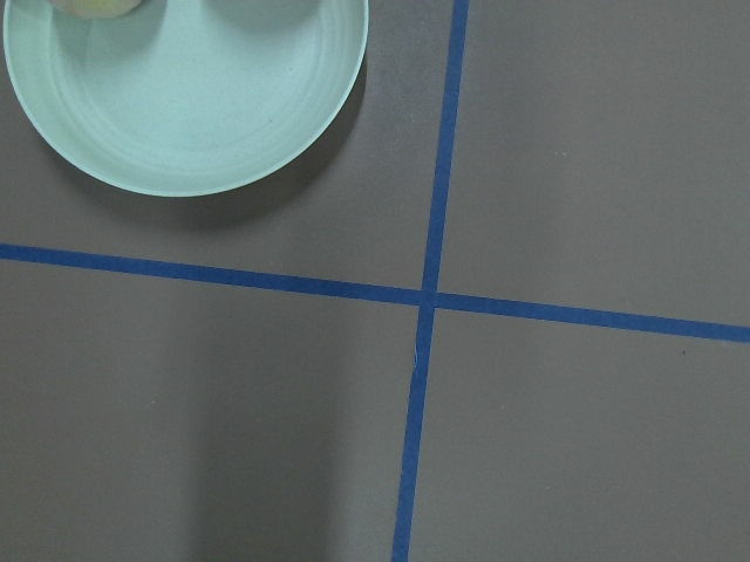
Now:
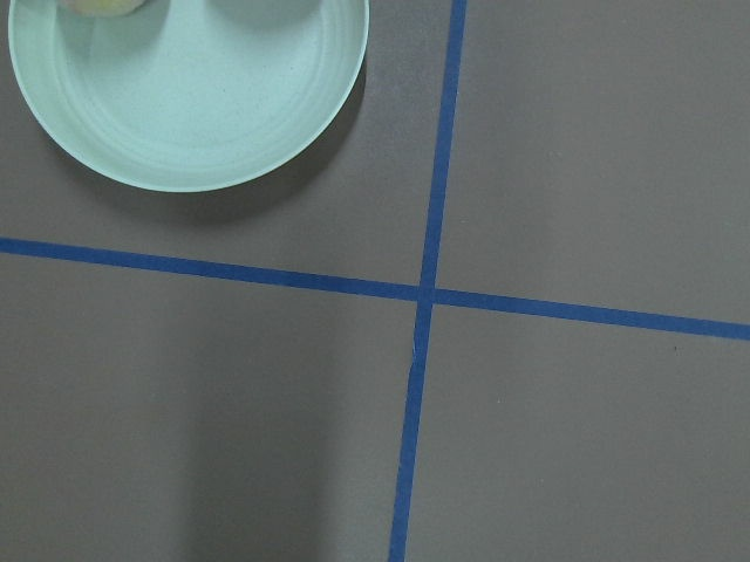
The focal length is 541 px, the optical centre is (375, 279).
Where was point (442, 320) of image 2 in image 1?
[444, 324]
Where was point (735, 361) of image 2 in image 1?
[745, 365]
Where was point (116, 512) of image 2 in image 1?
[117, 519]
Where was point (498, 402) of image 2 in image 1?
[502, 408]
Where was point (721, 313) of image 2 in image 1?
[730, 316]
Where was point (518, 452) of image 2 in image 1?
[522, 459]
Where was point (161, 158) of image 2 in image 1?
[159, 162]
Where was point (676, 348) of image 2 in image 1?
[684, 352]
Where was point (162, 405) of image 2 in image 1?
[162, 412]
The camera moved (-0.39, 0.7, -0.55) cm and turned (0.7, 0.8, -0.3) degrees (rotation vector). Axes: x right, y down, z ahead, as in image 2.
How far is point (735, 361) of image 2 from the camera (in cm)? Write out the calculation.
In image 1: (745, 365)
Lens distortion: small
Corrected for the turn = (745, 365) rotated by (-0.7, -0.8, 0.3) degrees = (734, 373)
Parallax in y = 373 - 361 = 12 px
Pixels from centre = 373 - 279 = 94 px
Depth = (focal length * move down - pixels from centre * move ahead) / parallax = (541 * 0.7 - 94 * (-0.55)) / 12 = (378.7 - (-51.7)) / 12 = 430.4 / 12 = 35.9 cm
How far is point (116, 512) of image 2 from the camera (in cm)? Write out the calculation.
In image 1: (117, 519)
Lens distortion: small
Corrected for the turn = (117, 519) rotated by (-0.7, -0.8, 0.3) degrees = (105, 527)
Parallax in y = 527 - 512 = 15 px
Pixels from centre = 527 - 279 = 248 px
Depth = (focal length * move down - pixels from centre * move ahead) / parallax = (541 * 0.7 - 248 * (-0.55)) / 15 = (378.7 - (-136.4)) / 15 = 515.1 / 15 = 34.3 cm
